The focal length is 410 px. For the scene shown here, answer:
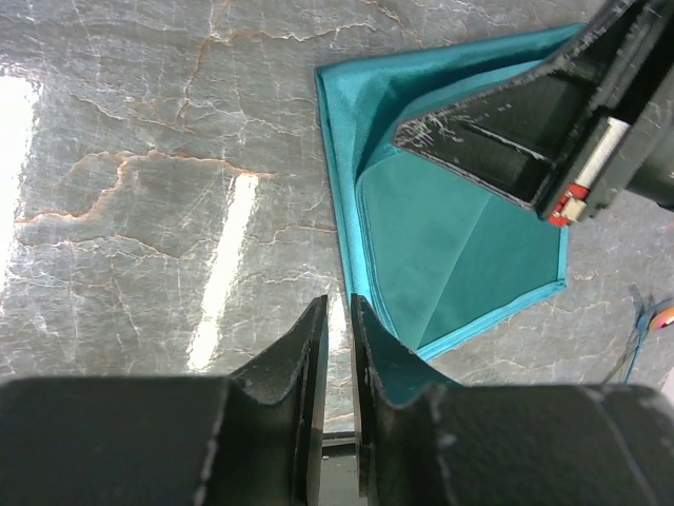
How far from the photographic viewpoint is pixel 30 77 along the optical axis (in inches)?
6.98

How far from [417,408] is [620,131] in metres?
0.18

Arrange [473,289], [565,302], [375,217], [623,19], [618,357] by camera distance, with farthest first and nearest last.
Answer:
[618,357] > [565,302] > [473,289] > [375,217] > [623,19]

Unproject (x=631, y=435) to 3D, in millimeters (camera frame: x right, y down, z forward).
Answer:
(22, 14, 31)

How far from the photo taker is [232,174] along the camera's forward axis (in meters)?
0.23

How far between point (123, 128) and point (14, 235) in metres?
0.07

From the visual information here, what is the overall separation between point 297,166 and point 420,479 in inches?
8.73

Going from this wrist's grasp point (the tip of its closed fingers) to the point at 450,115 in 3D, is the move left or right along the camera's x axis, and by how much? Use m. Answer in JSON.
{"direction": "right", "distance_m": 0.055}

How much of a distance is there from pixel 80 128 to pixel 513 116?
20.4 cm

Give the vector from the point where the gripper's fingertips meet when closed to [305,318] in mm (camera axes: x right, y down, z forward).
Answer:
(-9, 0, -28)

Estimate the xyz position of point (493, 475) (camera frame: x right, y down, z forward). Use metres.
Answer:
(0.011, 0.016, 0.029)

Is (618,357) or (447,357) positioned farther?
(618,357)

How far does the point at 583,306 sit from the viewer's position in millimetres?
466

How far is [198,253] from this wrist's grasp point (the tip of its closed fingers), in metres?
0.12

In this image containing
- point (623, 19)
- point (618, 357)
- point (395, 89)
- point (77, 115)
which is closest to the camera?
point (623, 19)

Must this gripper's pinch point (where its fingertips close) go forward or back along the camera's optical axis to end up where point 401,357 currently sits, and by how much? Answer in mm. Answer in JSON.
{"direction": "back", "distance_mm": 58}

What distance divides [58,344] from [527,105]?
26.4cm

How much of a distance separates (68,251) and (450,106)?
0.668 feet

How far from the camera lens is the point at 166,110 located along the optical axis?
8.12 inches

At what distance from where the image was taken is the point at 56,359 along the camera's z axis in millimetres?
217

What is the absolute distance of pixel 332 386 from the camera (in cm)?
31.8

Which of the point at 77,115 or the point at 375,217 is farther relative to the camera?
the point at 375,217

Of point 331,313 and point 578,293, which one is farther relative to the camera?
point 578,293

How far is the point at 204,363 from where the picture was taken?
0.851 ft

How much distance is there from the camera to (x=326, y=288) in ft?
0.94

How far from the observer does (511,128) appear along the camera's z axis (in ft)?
0.65

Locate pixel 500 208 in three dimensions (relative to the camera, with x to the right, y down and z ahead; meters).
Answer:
(0.132, -0.039, 0.343)
